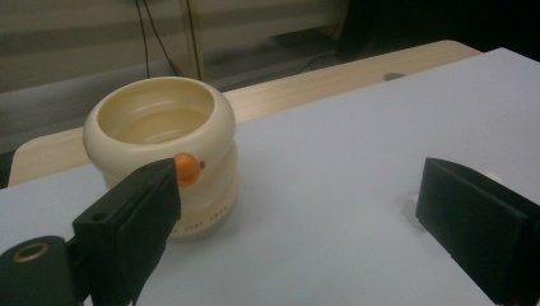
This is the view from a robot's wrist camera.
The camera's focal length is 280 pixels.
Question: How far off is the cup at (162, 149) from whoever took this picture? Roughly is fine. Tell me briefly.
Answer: About 0.17 metres from the camera.

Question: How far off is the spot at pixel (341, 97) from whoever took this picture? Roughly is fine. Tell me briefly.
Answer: About 0.39 metres from the camera.

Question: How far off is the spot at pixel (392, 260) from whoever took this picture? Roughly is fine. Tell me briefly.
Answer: About 0.22 metres from the camera.

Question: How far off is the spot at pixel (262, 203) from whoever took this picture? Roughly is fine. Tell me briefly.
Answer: About 0.26 metres from the camera.

